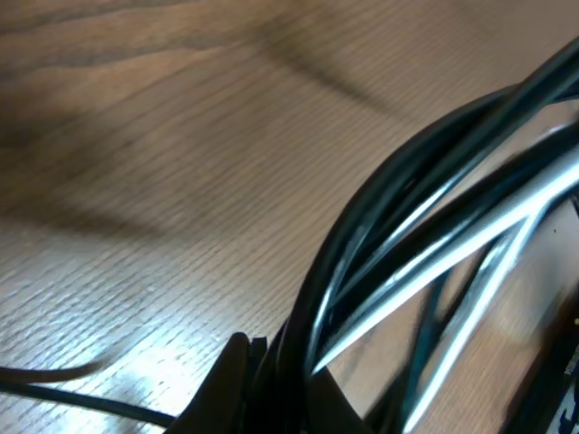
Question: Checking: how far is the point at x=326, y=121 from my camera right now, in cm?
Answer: Roughly 21.5 centimeters

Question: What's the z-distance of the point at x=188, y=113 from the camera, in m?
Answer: Roughly 0.168 meters

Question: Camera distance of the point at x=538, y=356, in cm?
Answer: Roughly 39.6 centimeters

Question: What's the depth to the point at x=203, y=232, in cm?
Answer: Roughly 17.5 centimeters

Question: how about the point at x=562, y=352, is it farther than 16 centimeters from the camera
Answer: Yes

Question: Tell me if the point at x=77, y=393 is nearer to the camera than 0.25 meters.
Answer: Yes

